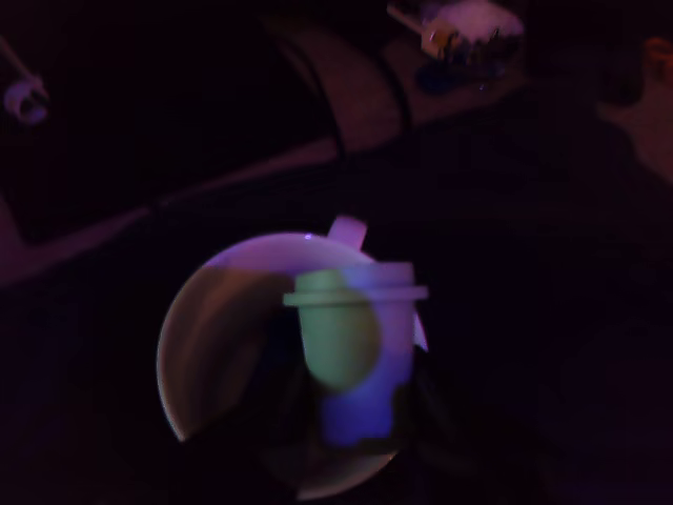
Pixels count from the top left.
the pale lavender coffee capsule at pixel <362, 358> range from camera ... 4.2 in
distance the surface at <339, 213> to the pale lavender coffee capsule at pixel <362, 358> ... 6.2 in
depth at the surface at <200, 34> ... 12.3 in
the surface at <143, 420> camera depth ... 7.6 in
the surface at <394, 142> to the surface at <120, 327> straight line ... 7.1 in
